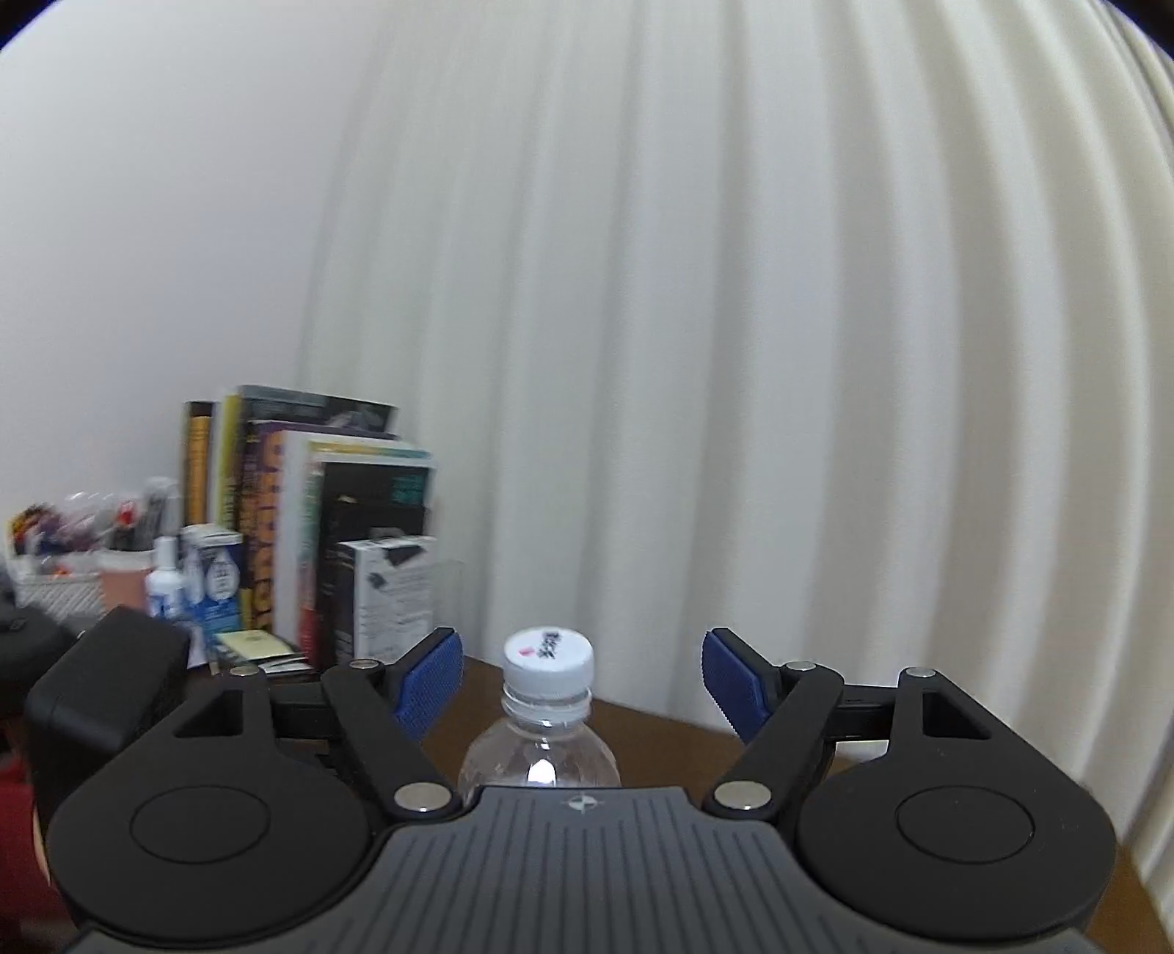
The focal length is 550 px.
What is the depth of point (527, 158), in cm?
62.0
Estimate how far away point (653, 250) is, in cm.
55.3
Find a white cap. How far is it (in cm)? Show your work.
Location: (548, 660)
Endpoints: (504, 674), (593, 676)
Apparent size = sqrt((593 - 504)**2 + (676 - 674)**2) = 89 px
Physical size ~ 2.9 cm
Depth = focal length * physical size / apparent size = 550 * 2.9 / 89 = 17.9 cm
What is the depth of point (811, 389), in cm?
50.2
